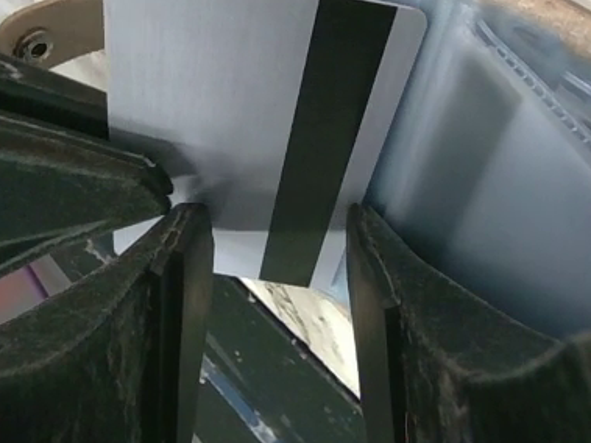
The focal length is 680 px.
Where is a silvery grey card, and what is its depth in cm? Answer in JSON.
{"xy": [258, 64], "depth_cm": 12.2}
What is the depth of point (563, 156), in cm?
10.4
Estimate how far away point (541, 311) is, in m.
0.120
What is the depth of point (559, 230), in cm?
11.0
